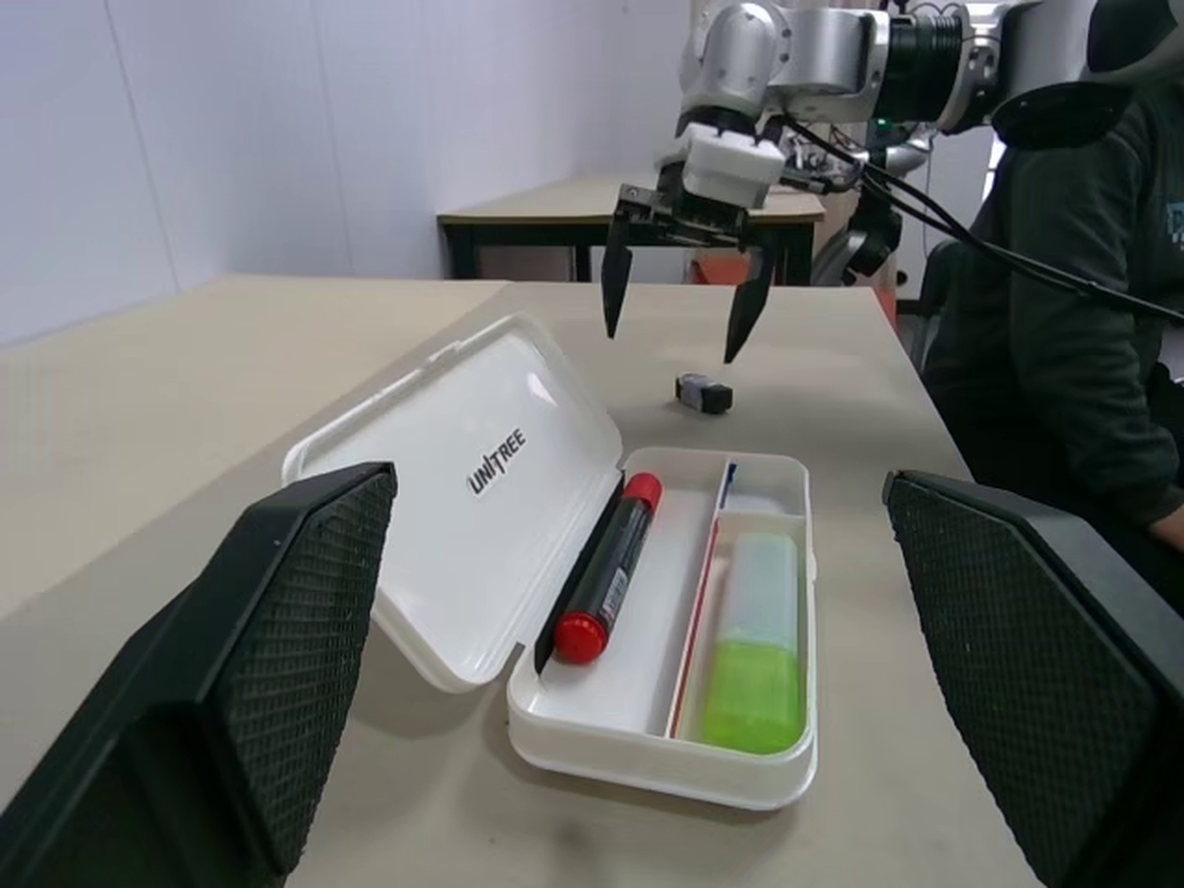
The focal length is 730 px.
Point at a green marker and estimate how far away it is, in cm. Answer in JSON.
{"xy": [753, 702], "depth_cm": 20.8}
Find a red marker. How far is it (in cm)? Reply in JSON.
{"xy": [585, 624], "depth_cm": 24.3}
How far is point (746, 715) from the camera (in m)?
0.204
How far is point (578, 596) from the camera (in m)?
0.257
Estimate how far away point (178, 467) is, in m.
0.408
